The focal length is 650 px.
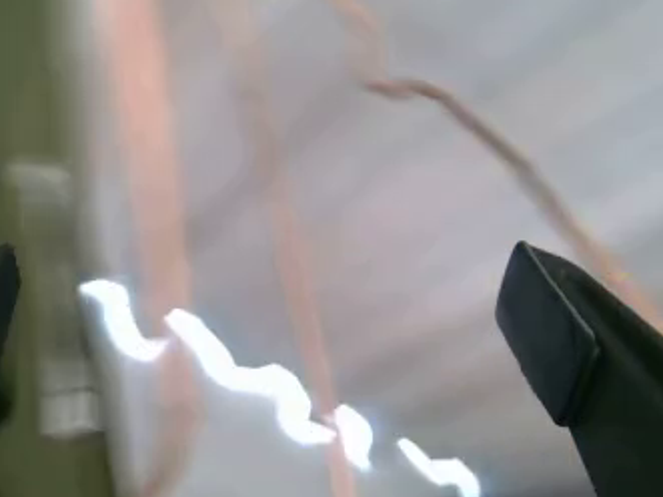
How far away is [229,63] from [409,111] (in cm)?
23.2

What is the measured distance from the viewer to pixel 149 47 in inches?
31.82

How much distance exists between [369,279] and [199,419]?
17.83 inches

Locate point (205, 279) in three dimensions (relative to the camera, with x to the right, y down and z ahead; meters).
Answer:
(-0.224, 0.054, 1.135)

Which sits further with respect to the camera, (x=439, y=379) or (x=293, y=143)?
(x=439, y=379)

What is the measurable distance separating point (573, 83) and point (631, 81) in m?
0.058

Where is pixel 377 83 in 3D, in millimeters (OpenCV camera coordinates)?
(52, -200, 821)

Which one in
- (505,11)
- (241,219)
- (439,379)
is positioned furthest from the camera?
(439,379)

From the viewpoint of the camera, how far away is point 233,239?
1.043 meters

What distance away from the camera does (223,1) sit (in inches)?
29.88

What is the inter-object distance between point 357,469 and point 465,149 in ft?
2.885

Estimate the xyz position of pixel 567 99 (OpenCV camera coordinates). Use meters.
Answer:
(0.269, -0.173, 0.824)

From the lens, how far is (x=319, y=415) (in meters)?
1.457

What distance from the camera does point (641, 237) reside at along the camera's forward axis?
958 millimetres

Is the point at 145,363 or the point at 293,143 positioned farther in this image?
the point at 145,363

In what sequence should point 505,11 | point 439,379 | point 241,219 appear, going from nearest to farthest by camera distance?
point 505,11, point 241,219, point 439,379

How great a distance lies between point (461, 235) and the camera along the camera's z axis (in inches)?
39.93

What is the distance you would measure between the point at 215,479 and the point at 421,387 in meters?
0.448

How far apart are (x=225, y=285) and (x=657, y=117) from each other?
68.3cm

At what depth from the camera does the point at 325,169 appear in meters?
0.926

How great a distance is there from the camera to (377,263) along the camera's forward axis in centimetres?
108.4

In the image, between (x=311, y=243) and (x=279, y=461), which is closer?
(x=311, y=243)

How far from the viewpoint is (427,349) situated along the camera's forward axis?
123.8 cm
